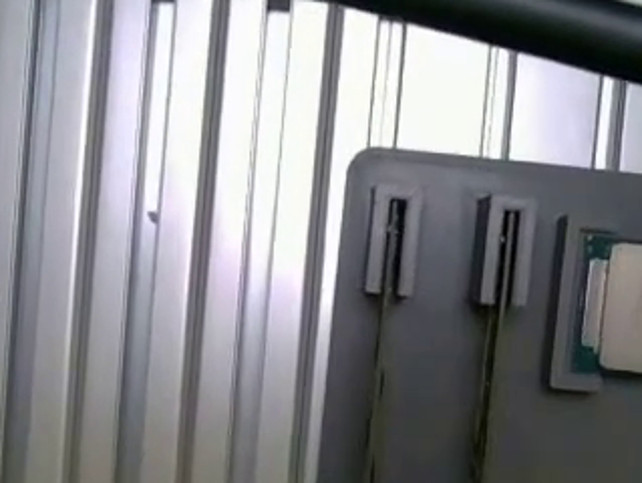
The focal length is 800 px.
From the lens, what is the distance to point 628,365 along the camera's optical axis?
0.835 feet

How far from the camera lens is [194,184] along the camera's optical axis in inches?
11.11

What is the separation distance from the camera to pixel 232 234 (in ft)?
0.921

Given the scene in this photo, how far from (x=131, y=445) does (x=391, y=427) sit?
0.302 feet

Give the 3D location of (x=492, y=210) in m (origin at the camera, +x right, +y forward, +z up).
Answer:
(0.053, 0.248, 0.009)

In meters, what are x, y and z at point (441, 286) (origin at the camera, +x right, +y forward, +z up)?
(0.041, 0.270, -0.016)

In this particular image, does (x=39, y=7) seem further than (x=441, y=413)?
Yes

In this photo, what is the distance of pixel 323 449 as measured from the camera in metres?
0.269

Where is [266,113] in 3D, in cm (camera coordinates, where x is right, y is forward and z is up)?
(-1.9, 28.4, 4.4)

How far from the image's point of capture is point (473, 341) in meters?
0.268

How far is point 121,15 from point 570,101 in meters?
0.160

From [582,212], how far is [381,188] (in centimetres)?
7.3

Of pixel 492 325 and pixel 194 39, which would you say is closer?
pixel 492 325

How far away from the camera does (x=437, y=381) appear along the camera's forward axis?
268 millimetres

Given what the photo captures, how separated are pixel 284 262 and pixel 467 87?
0.291ft

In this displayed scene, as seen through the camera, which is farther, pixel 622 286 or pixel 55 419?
pixel 55 419

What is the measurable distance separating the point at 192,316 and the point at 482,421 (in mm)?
107

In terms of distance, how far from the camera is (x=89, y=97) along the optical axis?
0.284 m

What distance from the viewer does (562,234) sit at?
0.869ft

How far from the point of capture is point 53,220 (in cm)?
28.1

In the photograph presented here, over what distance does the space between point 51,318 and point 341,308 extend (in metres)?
0.102
